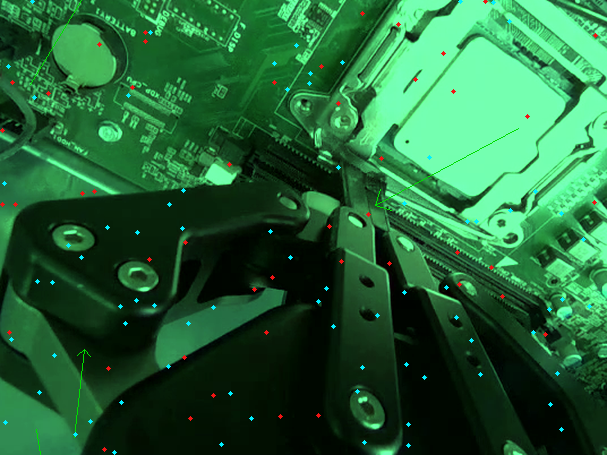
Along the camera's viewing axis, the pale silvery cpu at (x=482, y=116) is 5 inches out.
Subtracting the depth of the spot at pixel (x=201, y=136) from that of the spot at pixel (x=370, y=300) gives -3 inches.
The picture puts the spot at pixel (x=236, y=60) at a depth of 6 inches.
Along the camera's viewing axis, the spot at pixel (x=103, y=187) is 7 inches out.
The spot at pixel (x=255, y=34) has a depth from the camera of 5 inches.
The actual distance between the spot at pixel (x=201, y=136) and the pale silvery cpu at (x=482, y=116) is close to 4 inches.
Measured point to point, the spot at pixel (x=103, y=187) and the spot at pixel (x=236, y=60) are 3 inches apart.
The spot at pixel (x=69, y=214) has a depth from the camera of 3 inches.
